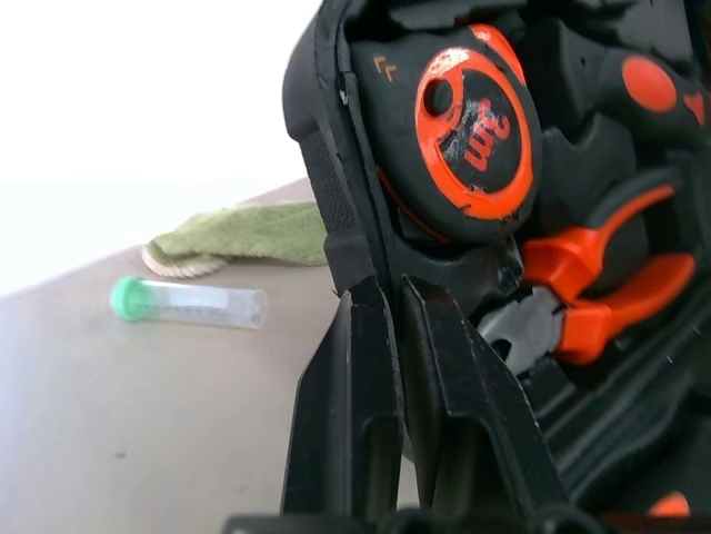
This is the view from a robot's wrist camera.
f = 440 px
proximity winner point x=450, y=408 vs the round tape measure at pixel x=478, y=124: point x=450, y=408
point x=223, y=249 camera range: 385 millimetres
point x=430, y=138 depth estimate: 99 millimetres
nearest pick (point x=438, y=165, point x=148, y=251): point x=438, y=165
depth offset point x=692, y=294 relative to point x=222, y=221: -239 millimetres
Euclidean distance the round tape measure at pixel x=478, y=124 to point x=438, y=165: 17 millimetres
